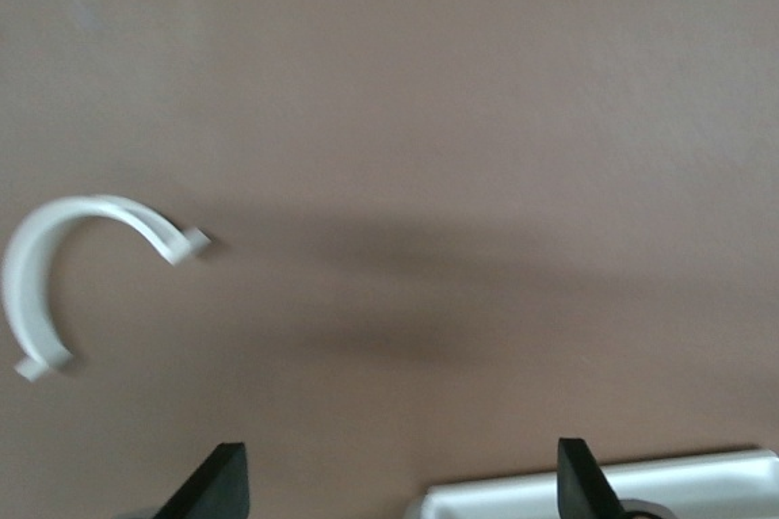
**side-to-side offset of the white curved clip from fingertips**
12.2 inches left, approximately.

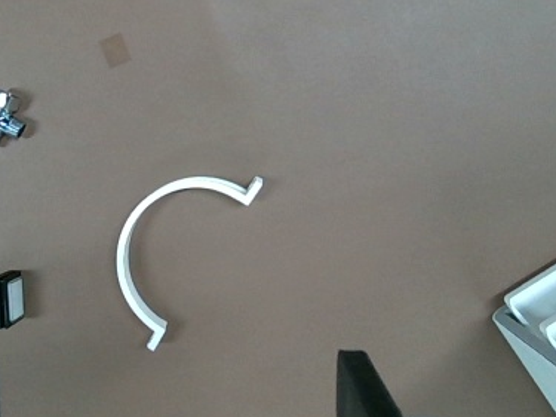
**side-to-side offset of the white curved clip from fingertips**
1.0 inches right, approximately.

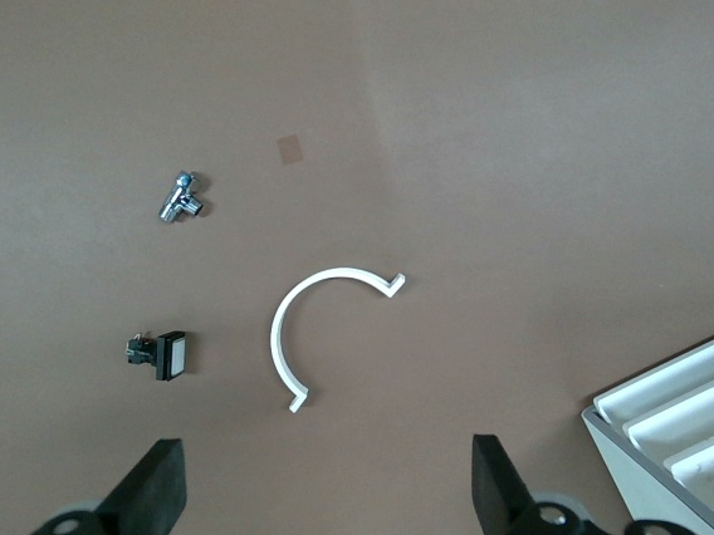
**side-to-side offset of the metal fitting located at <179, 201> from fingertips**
7.5 inches left, approximately.

